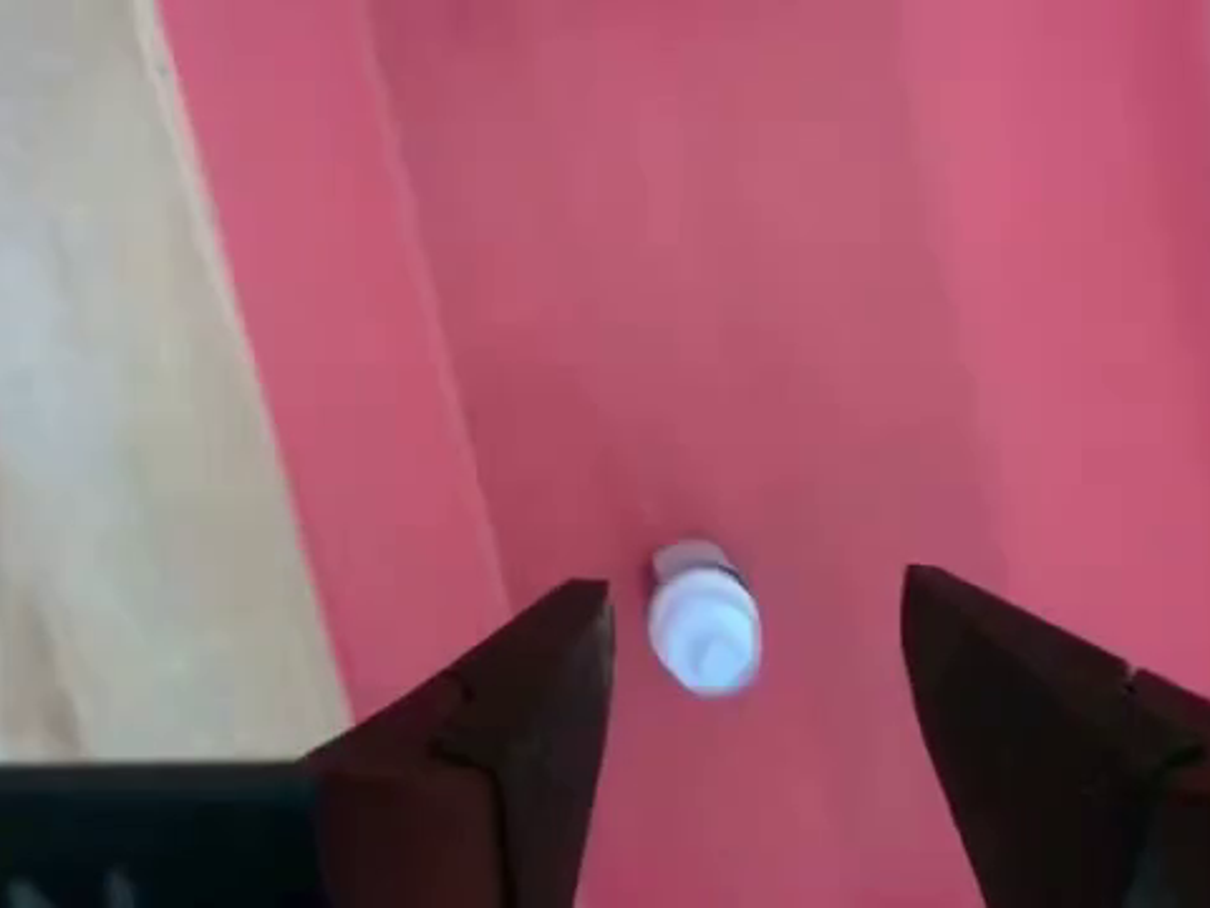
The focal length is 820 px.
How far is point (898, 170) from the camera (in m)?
0.167
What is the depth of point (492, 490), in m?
0.163
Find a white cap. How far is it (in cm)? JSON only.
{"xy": [704, 609], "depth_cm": 12.5}
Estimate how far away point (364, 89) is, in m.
0.157
